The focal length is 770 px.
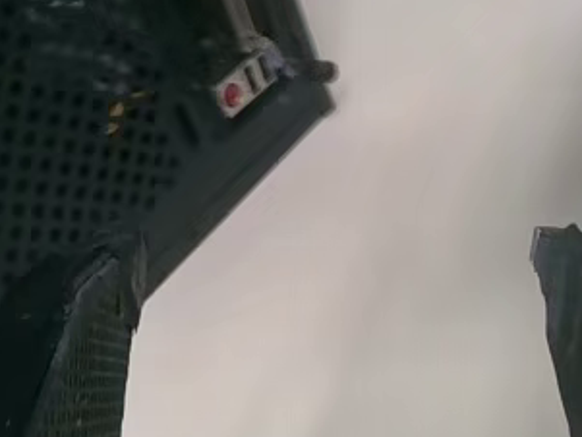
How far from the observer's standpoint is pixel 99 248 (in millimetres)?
94

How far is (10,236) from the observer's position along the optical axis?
235 millimetres

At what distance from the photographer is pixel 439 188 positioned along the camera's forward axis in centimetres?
27.7

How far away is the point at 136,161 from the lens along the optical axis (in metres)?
0.270

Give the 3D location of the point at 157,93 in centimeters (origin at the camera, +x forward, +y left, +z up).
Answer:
(26.9, 4.7, 4.4)

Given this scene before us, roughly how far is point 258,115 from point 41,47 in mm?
101

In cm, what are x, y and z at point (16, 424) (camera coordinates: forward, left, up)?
(6.4, 2.3, -1.7)

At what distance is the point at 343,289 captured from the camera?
25.4 centimetres

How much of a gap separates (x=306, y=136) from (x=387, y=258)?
0.305ft

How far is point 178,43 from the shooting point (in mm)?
272

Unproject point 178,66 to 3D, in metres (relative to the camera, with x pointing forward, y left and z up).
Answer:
(0.274, 0.040, 0.055)

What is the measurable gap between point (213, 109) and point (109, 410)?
0.702 feet

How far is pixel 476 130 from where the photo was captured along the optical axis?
0.296 metres

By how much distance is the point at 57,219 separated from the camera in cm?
24.7

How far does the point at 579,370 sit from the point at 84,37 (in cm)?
19.6

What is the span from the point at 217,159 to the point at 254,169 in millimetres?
21

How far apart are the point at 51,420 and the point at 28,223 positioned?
0.182 metres

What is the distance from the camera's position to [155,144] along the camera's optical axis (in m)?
0.272
